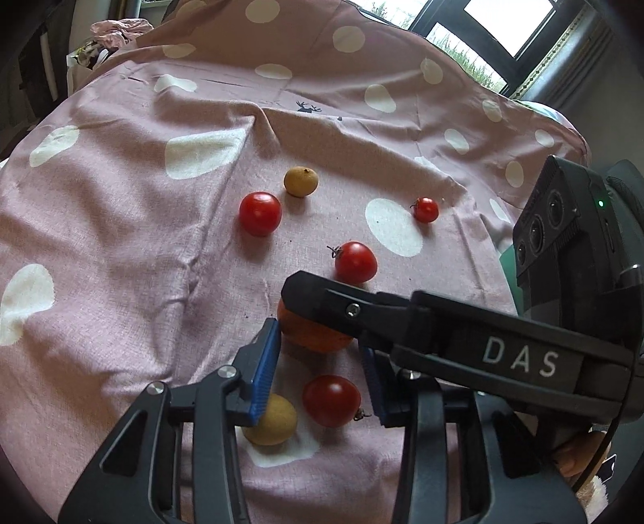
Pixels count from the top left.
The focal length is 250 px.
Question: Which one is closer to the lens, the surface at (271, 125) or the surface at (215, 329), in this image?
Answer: The surface at (215, 329).

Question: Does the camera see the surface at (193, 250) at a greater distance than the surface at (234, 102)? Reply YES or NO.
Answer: NO.

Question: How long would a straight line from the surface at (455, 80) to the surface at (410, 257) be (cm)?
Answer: Approx. 54.0 cm.

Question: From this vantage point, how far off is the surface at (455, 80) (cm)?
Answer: Approx. 41.2 cm.

